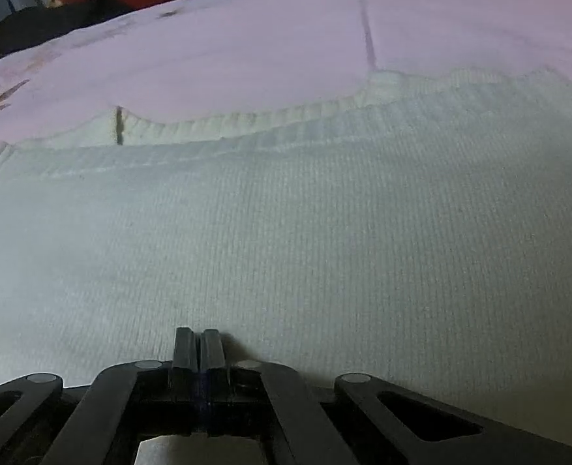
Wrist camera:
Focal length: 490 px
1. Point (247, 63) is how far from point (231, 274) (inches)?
6.3 inches.
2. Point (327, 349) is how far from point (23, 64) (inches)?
15.9 inches.
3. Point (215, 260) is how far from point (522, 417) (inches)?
4.8 inches.
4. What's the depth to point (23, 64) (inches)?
15.3 inches.
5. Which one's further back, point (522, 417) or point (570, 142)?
Point (570, 142).
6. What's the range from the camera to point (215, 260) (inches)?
7.3 inches.
